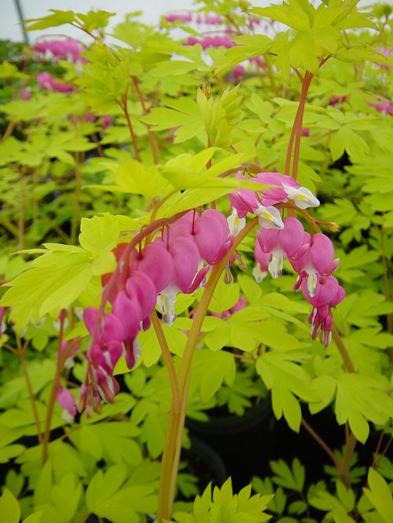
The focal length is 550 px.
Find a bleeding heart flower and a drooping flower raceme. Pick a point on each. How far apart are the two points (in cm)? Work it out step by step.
Bleeding heart flower: pixel (179, 275), depth ≈ 17.1 cm
Drooping flower raceme: pixel (144, 294), depth ≈ 15.7 cm
Gap across the image ≈ 1.1 cm
Depth gap = 17.1 - 15.7 = 1.4 cm
Distance = sqrt(gap across the image^2 + depth gap^2) = sqrt(1.1^2 + 1.4^2) = 1.8 cm
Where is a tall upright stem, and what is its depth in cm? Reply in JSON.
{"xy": [297, 128], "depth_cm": 21.6}
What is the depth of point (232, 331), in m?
0.24
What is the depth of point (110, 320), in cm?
15.1
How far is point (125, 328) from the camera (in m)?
0.15
